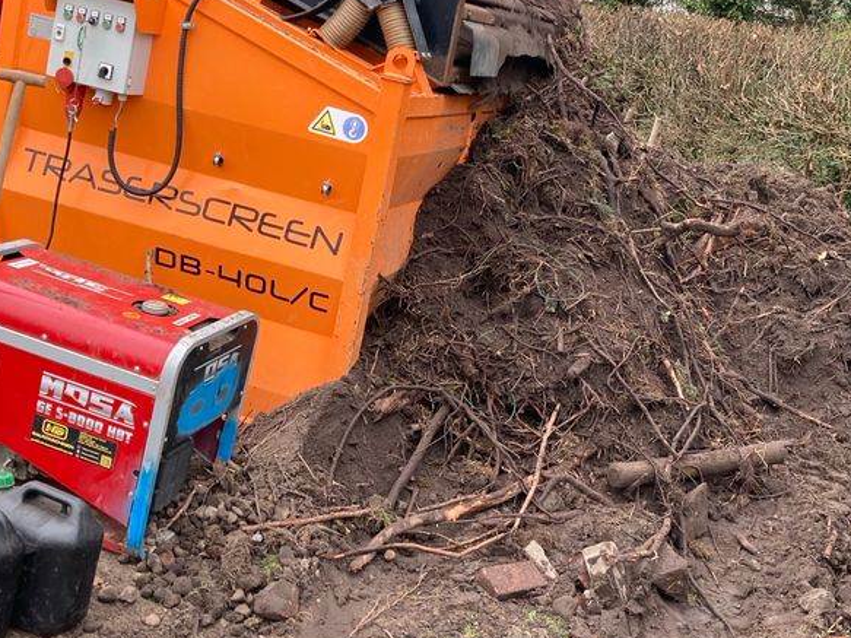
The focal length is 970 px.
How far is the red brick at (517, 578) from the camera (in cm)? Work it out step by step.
Endpoints: (480, 585), (546, 575)
Physical size: about 22.6 cm
Size in pixels = sqrt((546 - 480)^2 + (585 - 575)^2) = 67 px
Distance = focal length * physical size / size in pixels = 970 * 22.6 / 67 = 327.2 cm
